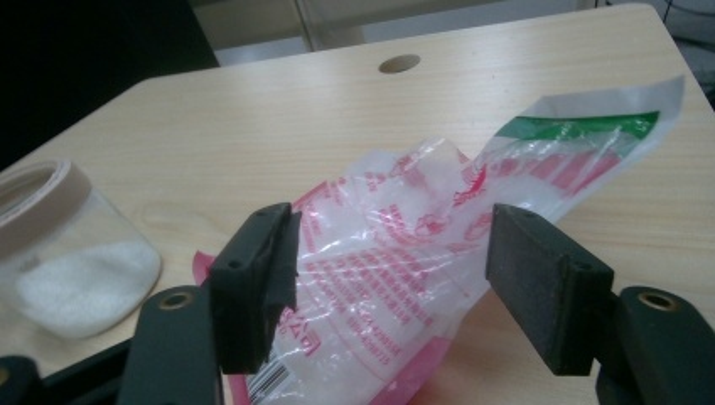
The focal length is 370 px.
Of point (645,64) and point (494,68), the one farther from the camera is point (494,68).
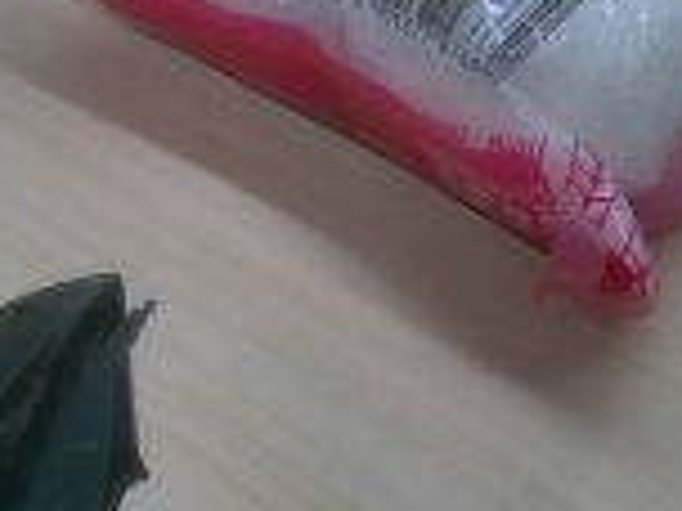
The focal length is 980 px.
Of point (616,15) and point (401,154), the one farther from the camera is point (401,154).
